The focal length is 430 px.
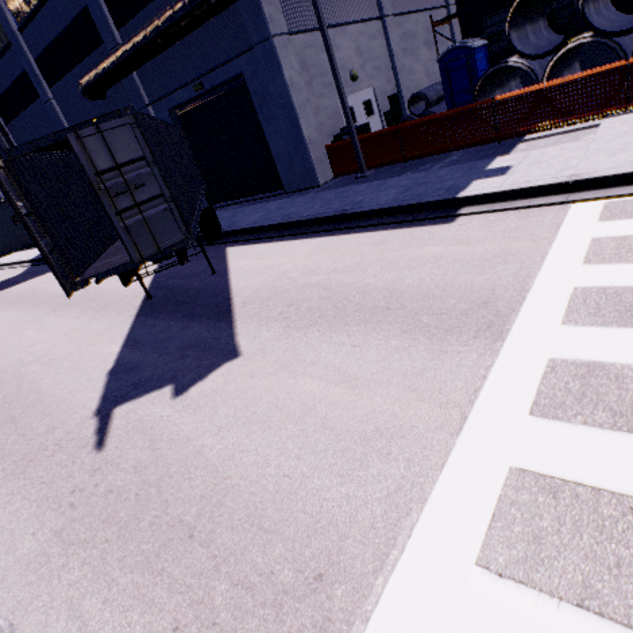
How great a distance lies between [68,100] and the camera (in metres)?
22.3

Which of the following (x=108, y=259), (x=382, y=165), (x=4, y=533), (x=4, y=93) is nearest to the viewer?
(x=4, y=533)

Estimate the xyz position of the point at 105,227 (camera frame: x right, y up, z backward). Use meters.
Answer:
(-5.00, 2.13, -10.07)

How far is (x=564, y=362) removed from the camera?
413cm

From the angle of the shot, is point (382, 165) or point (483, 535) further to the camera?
point (382, 165)

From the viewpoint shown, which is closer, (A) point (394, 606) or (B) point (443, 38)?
(A) point (394, 606)

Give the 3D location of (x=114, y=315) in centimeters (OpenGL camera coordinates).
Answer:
(-492, 5, -1041)

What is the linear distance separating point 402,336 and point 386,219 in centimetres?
499

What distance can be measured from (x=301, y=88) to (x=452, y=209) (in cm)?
904

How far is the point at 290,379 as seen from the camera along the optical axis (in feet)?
17.7

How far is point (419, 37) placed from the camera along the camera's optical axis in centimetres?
2169

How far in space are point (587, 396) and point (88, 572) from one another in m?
4.51

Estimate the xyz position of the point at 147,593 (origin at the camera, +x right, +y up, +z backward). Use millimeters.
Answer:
(-1312, -2137, -3424)

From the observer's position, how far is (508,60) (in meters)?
13.5

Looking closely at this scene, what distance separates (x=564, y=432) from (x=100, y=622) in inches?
151

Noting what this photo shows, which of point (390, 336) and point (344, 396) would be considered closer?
point (344, 396)

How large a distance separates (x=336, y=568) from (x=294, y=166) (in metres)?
14.9

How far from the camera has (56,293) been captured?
15172mm

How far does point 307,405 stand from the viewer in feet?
15.9

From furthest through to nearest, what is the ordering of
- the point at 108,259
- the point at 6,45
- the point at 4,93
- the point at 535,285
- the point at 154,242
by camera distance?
the point at 4,93, the point at 6,45, the point at 108,259, the point at 154,242, the point at 535,285

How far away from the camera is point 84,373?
778 cm

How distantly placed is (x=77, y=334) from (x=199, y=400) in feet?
19.6

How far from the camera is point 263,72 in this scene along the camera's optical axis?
14.5 meters
